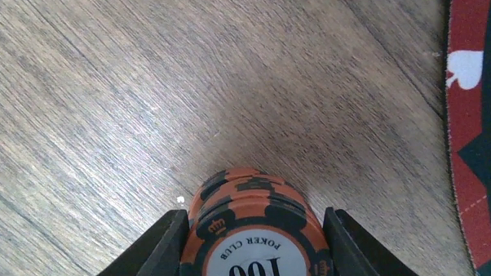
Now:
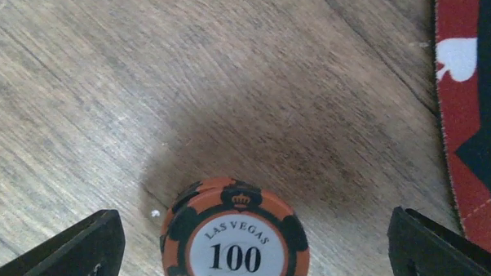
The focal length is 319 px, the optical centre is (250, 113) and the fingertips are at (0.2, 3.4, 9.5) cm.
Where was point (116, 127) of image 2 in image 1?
[148, 117]
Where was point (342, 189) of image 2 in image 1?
[355, 182]
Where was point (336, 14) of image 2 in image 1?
[360, 22]
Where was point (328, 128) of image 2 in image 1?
[346, 126]
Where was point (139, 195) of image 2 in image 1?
[166, 182]
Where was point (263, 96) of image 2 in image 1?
[289, 94]
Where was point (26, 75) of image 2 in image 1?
[64, 63]
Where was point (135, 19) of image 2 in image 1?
[174, 15]
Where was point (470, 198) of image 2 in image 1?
[468, 194]
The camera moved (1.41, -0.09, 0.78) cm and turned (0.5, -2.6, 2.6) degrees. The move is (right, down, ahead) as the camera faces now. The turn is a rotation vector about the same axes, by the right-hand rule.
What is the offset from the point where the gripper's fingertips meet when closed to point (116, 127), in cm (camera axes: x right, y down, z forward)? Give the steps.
Match in image 1: (148, 117)
Lens distortion: small
With the camera's turn undone = (148, 117) rotated by (-0.5, 2.6, -2.6) degrees = (164, 124)
Shift in x = 164 - 116 = 48 px
Pixels from centre = 164 - 250 = -86 px
Depth = (focal length · move right - pixels from centre · move ahead) / shift = (319 · 1.41 - (-86) · 0.78) / 48 = (449.79 - (-67.08)) / 48 = 516.87 / 48 = 10.8 cm
Right of the camera = (x - centre x) · depth / focal length = (116 - 250) · 10.8 / 319 = -4.5 cm
Down from the camera = (y - centre y) · depth / focal length = (127 - 113) · 10.8 / 319 = 0.5 cm
Offset = (right, down, depth) - fingertips = (-4.5, 0.5, 10.8) - (0.2, 3.4, 9.5) = (-4.7, -2.9, 1.3) cm
Between the fingers? no
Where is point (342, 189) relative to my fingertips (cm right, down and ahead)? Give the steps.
Match in image 1: (355, 182)
Lens distortion: small
With the camera's turn undone = (355, 182) rotated by (-0.5, 2.6, -2.6) degrees = (375, 181)
Shift in x = 375 - 342 = 33 px
Pixels from centre = 375 - 250 = 125 px
Depth = (focal length · move right - pixels from centre · move ahead) / shift = (319 · 1.41 - 125 · 0.78) / 33 = (449.79 - 97.5) / 33 = 352.29 / 33 = 10.7 cm
Right of the camera = (x - centre x) · depth / focal length = (342 - 250) · 10.7 / 319 = 3.1 cm
Down from the camera = (y - centre y) · depth / focal length = (189 - 113) · 10.7 / 319 = 2.5 cm
Offset = (right, down, depth) - fingertips = (3.1, 2.5, 10.7) - (0.2, 3.4, 9.5) = (2.9, -0.9, 1.2) cm
Between the fingers? maybe
